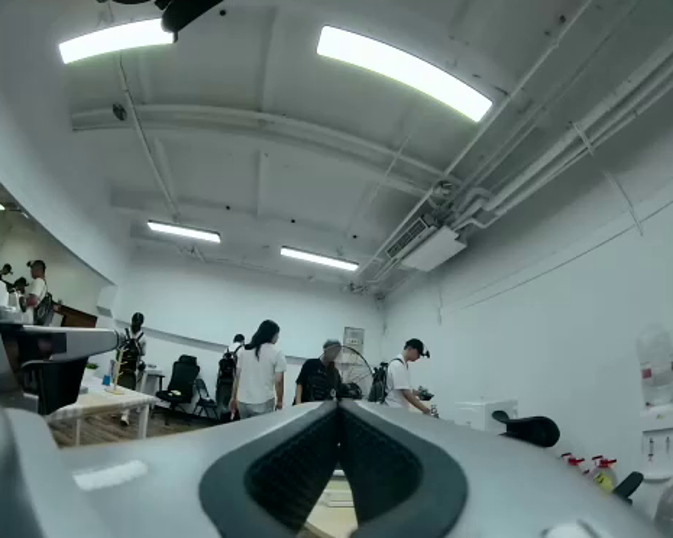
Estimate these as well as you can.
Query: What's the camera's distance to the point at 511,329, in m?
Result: 1.967 meters
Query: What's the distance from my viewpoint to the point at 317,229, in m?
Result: 3.729 meters
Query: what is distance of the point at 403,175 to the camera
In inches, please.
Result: 102.4 inches
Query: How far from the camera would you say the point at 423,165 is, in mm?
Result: 2365 millimeters
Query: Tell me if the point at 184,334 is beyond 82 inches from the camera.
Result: yes
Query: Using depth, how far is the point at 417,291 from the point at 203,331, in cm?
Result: 423.2 centimeters
